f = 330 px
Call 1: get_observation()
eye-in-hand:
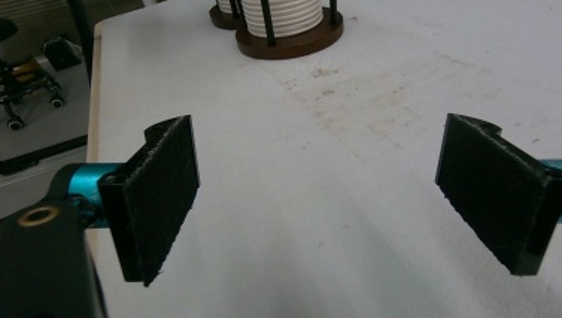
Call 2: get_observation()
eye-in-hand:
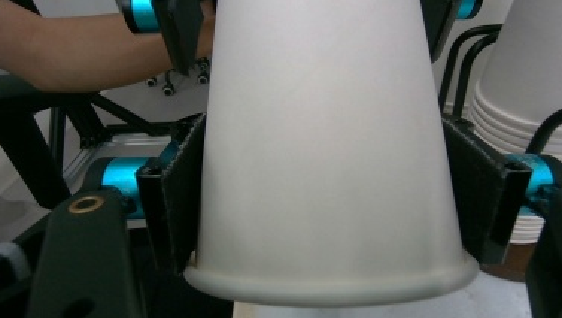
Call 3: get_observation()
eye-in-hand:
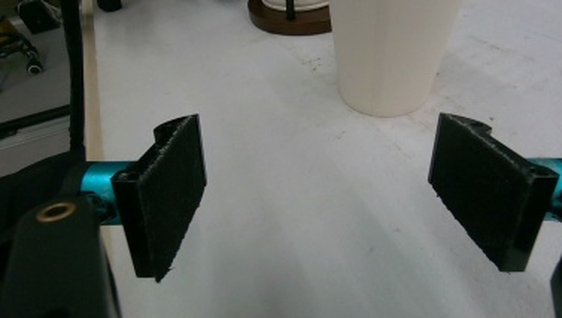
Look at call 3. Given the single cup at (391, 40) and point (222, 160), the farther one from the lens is point (222, 160).
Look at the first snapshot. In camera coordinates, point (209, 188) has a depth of 17.9 centimetres.
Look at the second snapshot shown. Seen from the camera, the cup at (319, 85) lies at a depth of 7.2 centimetres.
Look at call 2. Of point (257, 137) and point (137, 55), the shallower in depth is point (257, 137).
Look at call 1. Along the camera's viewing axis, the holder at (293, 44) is 28.0 centimetres out.
